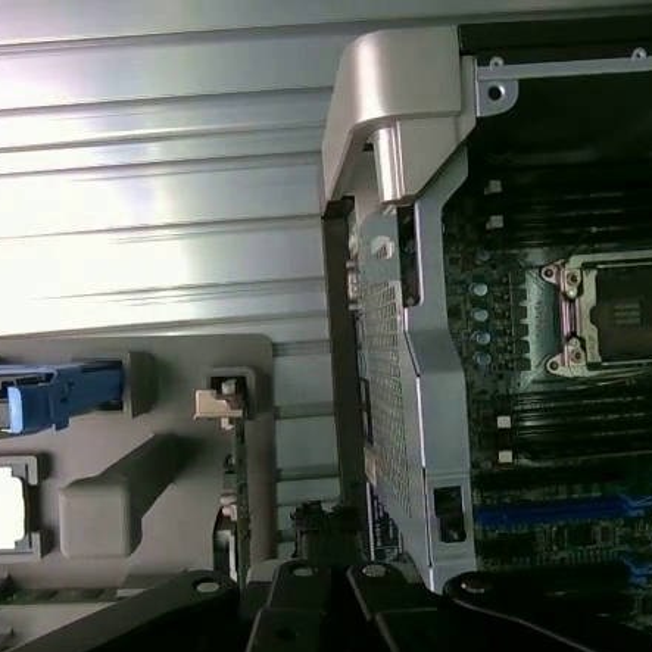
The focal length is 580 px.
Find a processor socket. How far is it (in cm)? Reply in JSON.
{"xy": [627, 305], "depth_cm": 34.4}
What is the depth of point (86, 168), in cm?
36.0
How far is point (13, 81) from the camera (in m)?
0.357
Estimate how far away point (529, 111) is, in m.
0.236
